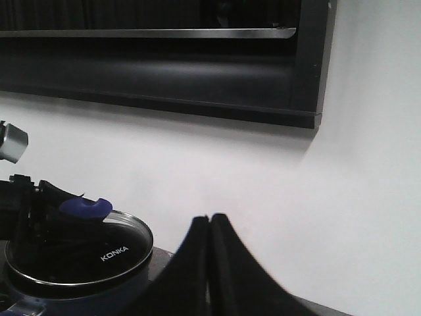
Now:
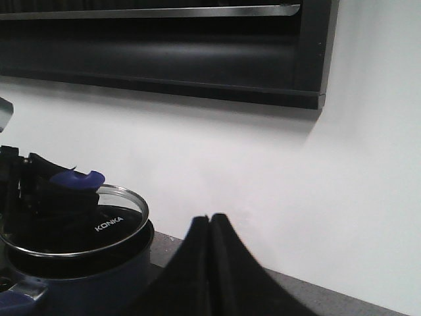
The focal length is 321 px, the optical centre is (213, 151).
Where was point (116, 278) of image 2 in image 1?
[115, 297]
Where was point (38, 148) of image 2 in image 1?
[36, 166]
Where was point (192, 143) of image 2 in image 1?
[191, 159]
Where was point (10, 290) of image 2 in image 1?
[9, 310]
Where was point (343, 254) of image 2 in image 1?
[340, 271]
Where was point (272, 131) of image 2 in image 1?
[269, 149]
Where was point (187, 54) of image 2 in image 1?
[186, 73]
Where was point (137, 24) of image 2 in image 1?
[137, 43]
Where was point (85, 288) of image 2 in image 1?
[84, 307]
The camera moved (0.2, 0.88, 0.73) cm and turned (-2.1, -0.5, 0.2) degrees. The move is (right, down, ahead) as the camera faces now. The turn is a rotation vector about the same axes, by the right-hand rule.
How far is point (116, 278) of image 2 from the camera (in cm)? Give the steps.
Same point in image 1: (115, 297)
Lens distortion: small
Without the rotation = (115, 297) rotated by (2.1, 0.5, -0.2) degrees = (120, 283)
Shift in y = 283 - 278 = 5 px, too small to triangulate
Estimated depth ≈ 35.0 cm
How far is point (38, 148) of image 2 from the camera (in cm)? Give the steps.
Same point in image 1: (36, 166)
Lens distortion: small
Without the rotation = (36, 166) rotated by (2.1, 0.5, -0.2) degrees = (40, 155)
Shift in y = 155 - 148 = 7 px, too small to triangulate
Estimated depth ≈ 83.7 cm
